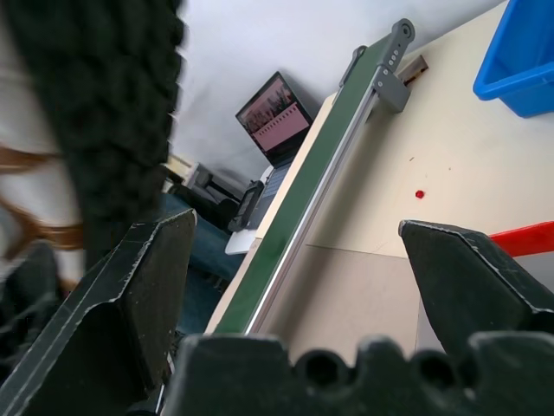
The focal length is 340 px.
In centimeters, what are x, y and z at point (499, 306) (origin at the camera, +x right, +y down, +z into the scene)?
(4.2, 1.8, 6.4)

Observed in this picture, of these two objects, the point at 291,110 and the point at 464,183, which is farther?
the point at 291,110

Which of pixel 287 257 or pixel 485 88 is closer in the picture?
pixel 485 88

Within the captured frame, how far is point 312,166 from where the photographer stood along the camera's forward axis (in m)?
0.519

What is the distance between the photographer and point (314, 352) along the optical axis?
5.0 centimetres

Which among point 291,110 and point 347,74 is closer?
point 347,74

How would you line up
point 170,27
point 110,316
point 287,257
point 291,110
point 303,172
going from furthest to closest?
point 291,110 → point 303,172 → point 287,257 → point 170,27 → point 110,316

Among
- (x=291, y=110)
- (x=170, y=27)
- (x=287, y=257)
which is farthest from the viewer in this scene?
(x=291, y=110)

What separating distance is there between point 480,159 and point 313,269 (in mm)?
254

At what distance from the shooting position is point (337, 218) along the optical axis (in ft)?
1.707

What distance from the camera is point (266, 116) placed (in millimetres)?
1028

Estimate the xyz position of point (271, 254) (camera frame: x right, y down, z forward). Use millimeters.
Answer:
(-2, 64, 477)

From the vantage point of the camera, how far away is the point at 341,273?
0.444m

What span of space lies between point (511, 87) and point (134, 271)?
34.6 cm

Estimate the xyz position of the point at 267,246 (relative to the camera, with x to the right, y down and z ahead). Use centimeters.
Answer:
(-0.8, 5.6, 50.3)

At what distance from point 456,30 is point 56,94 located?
583 mm

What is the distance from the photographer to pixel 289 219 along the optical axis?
488mm

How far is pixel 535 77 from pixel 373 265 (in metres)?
0.235

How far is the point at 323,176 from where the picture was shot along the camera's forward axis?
479mm

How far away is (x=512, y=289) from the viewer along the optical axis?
0.062m

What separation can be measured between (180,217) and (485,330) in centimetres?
7.3

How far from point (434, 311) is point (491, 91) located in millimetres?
301

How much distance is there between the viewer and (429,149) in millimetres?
430
